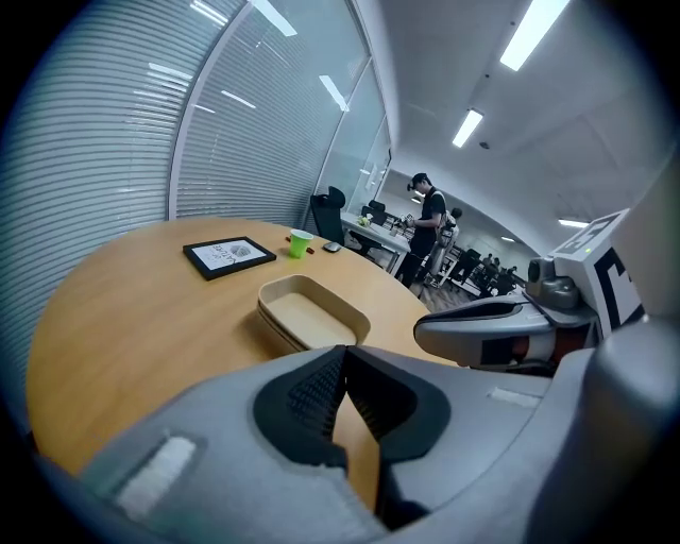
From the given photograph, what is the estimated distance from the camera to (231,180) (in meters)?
0.634

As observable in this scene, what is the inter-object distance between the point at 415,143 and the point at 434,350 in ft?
15.978

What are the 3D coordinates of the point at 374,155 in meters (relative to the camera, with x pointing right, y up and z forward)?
(0.535, 1.866, 2.290)

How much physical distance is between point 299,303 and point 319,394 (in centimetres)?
21.9

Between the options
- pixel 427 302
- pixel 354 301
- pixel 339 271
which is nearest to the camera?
pixel 354 301

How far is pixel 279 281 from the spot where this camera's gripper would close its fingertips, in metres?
0.188

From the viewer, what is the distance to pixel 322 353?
0.093 metres

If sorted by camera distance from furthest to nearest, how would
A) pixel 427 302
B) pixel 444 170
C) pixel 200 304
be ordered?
pixel 444 170, pixel 427 302, pixel 200 304

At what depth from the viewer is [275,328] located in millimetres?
191

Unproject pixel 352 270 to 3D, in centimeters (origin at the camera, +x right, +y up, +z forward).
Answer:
(3.8, -0.4, 58.4)

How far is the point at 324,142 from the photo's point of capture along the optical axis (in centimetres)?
110.1

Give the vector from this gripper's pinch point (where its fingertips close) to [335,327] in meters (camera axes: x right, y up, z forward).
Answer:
(-0.019, -0.044, 0.150)

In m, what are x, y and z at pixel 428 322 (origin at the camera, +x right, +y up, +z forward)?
(0.074, -0.046, 0.125)

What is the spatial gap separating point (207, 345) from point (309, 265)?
1.180 feet

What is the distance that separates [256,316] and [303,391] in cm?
23.3

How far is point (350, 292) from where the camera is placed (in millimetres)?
439

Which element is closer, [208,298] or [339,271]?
[208,298]

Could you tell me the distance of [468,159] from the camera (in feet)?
9.532

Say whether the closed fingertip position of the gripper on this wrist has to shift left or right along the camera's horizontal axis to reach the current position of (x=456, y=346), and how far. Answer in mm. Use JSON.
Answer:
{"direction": "right", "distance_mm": 77}

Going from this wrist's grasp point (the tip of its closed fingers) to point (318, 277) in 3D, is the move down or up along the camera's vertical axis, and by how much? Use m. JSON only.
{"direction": "up", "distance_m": 0.029}

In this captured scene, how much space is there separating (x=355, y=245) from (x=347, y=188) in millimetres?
1119

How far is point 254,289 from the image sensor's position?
12.15 inches

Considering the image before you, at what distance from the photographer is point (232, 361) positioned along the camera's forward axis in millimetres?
169

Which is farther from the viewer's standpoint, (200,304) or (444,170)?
(444,170)

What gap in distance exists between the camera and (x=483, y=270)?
3.577 meters

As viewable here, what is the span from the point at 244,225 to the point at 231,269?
1.187ft

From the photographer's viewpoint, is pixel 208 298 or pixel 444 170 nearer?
pixel 208 298
